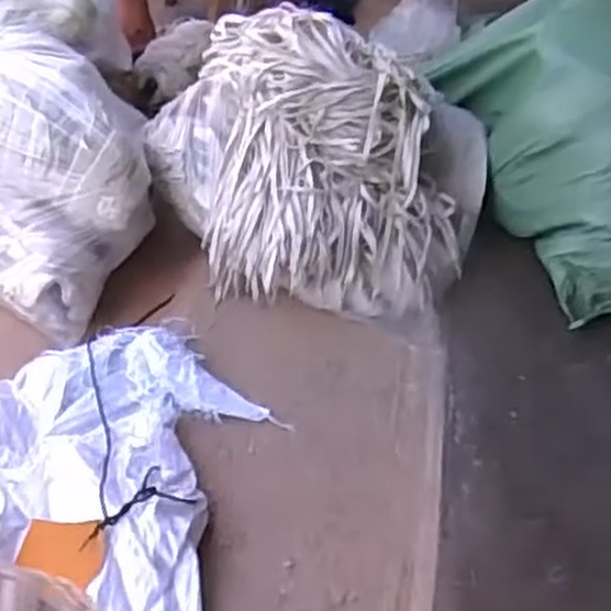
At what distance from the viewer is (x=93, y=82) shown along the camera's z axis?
1288 mm

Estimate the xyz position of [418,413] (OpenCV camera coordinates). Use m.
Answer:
(0.156, 0.151, 1.195)

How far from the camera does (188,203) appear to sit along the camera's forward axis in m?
1.295

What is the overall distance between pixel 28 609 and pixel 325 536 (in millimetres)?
792

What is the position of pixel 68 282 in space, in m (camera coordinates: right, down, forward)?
(-0.339, -0.032, 1.190)

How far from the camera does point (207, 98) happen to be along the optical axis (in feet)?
4.375

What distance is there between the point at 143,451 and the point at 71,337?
0.291m

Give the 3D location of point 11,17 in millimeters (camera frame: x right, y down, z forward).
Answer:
(-516, -507, 1438)

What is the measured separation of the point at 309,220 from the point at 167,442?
1.249 feet

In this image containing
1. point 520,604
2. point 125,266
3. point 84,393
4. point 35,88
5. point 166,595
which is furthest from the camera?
point 125,266

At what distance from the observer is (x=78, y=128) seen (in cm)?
118.5

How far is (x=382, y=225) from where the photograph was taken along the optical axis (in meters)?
1.284

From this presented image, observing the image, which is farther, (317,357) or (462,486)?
(317,357)

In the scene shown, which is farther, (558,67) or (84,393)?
(558,67)

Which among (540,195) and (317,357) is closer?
(317,357)

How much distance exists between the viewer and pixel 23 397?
1.105m

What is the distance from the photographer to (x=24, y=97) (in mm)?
1209

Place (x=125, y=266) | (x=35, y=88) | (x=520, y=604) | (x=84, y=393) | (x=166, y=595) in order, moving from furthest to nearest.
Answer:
(x=125, y=266), (x=35, y=88), (x=84, y=393), (x=520, y=604), (x=166, y=595)

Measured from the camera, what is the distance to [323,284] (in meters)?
1.275

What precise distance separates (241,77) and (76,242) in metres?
0.377

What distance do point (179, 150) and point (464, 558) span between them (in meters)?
0.721

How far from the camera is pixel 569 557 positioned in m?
1.035

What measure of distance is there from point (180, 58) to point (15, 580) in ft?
5.228
